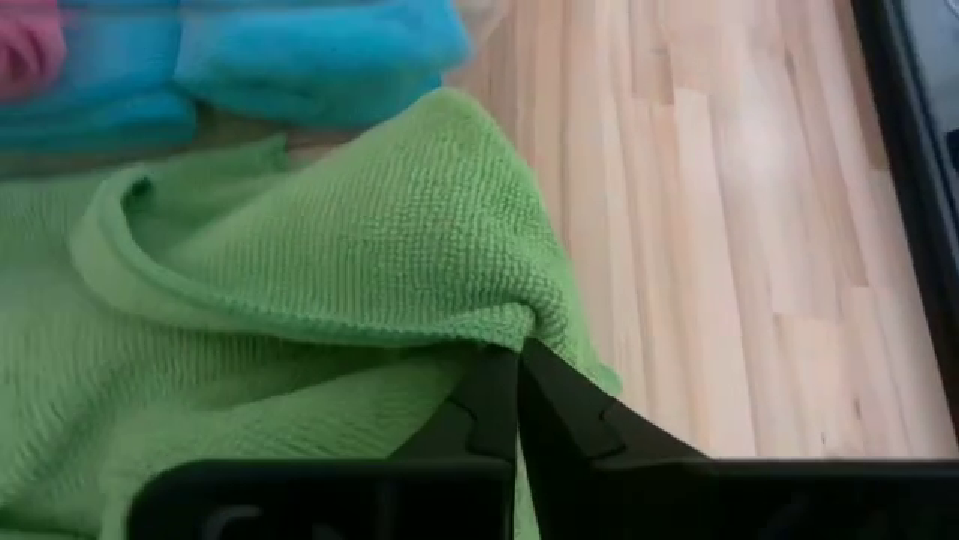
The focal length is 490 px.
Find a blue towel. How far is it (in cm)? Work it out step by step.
Position in the image: (310, 65)
Endpoints: (179, 64), (459, 64)
Apparent size = 459 - 179 = 280 px
Real size ~ 9.1 cm
Depth = focal length * real size / apparent size = 490 * 9.1 / 280 = 15.9 cm
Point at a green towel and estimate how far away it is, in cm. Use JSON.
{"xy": [247, 294], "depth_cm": 11.2}
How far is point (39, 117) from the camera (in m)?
0.144
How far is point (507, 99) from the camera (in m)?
0.230
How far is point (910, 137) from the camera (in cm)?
29.5
